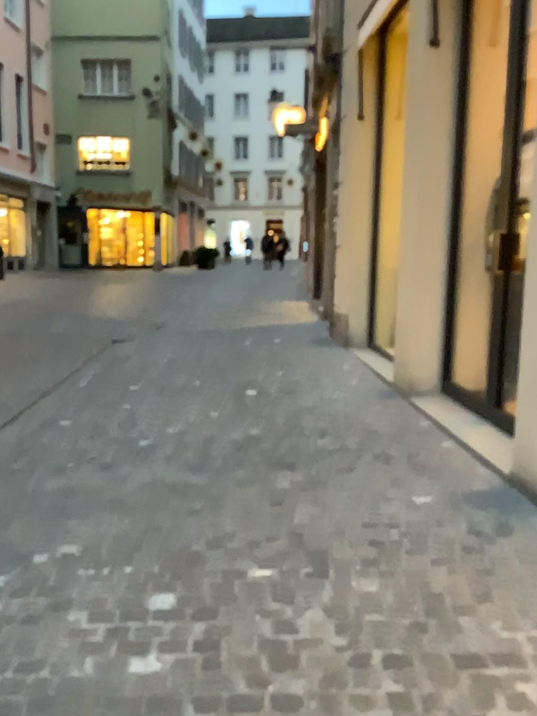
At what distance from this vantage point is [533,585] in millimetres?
2902

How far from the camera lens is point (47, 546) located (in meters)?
3.26

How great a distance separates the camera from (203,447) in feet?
15.9

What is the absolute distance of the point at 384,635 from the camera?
251 centimetres

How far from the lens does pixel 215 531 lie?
3.46 meters

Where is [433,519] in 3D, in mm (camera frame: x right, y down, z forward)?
(737, 725, 3595)

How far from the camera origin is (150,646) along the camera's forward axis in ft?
7.97

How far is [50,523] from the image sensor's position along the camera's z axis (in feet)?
11.6

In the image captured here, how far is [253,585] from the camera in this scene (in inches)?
114

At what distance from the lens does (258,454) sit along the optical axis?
4.68 metres

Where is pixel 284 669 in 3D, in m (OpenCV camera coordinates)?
(0.05, 0.90, 2.30)

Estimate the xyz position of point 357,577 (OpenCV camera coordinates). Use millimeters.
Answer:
(327, 810, 2953)
